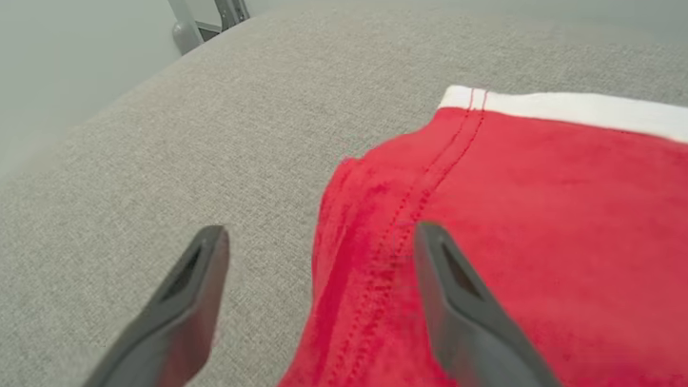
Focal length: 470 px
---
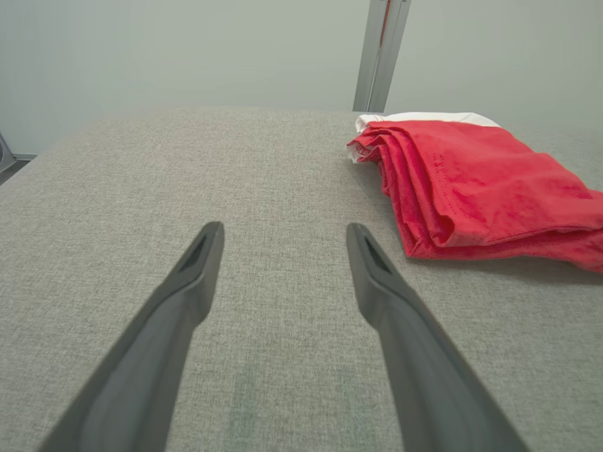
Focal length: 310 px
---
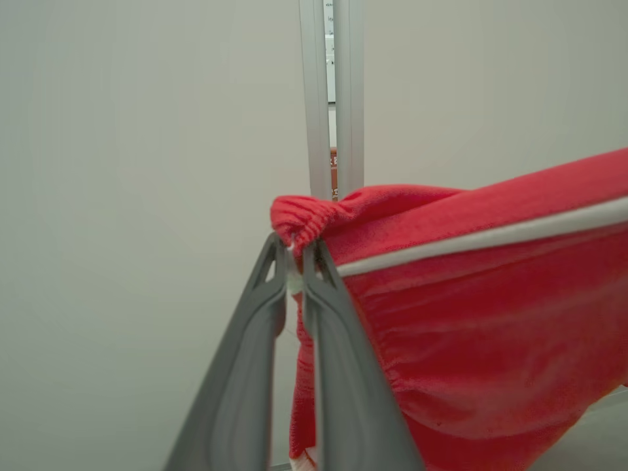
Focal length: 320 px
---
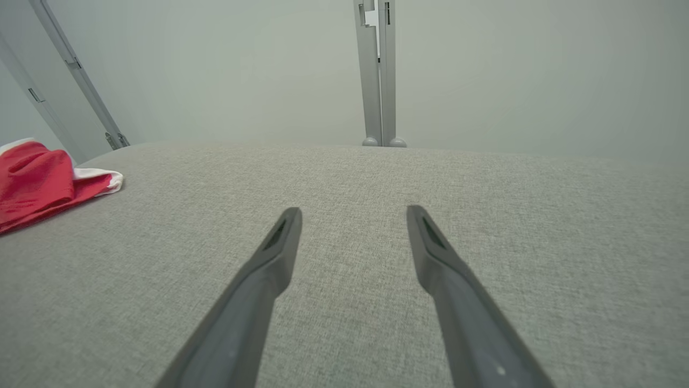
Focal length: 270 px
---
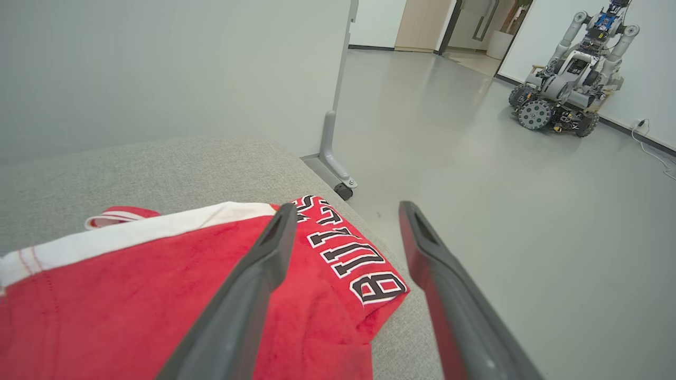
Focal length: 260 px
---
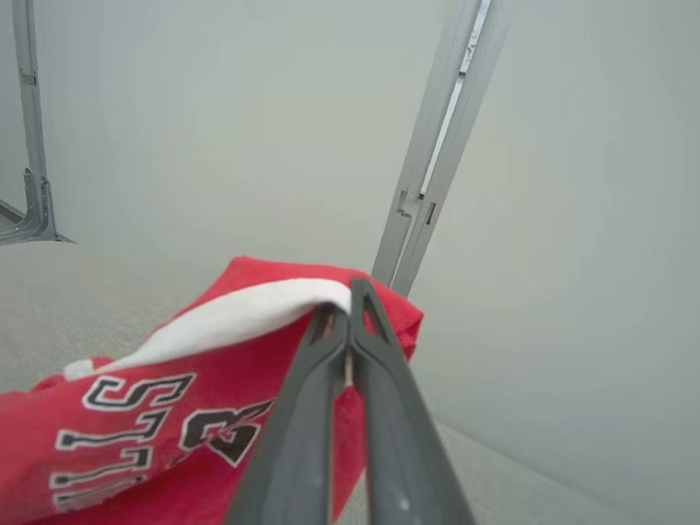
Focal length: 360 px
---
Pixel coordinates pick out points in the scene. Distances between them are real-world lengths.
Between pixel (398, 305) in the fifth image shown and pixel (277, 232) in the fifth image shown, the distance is 16.8 centimeters.
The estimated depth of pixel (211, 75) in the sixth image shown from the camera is 63.7 centimeters.
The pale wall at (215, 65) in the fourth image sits 67.1 centimeters from the camera.
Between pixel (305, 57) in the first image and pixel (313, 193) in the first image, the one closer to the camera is pixel (313, 193) in the first image.
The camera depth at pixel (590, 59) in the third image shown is 47.2 centimeters.
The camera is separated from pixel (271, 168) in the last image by 64.6 centimeters.
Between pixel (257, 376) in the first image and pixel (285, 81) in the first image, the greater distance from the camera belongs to pixel (285, 81) in the first image.
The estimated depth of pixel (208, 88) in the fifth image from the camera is 60.1 centimeters.
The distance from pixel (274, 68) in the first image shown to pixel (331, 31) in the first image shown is 6.4 centimeters.
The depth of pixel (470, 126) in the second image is 25.9 centimeters.
